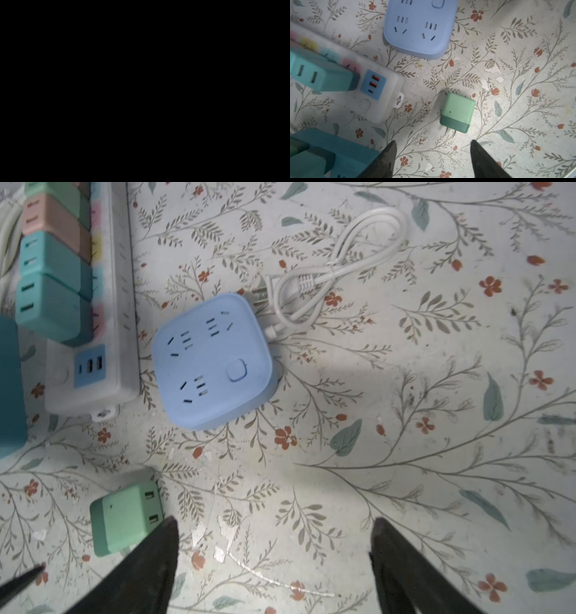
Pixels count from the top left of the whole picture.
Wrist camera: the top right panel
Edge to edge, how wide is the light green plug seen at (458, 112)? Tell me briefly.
Around 0.041 m, I'd say.
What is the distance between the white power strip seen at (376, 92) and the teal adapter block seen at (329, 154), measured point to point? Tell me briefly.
Around 0.117 m.
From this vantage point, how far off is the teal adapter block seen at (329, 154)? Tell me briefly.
Around 0.153 m.
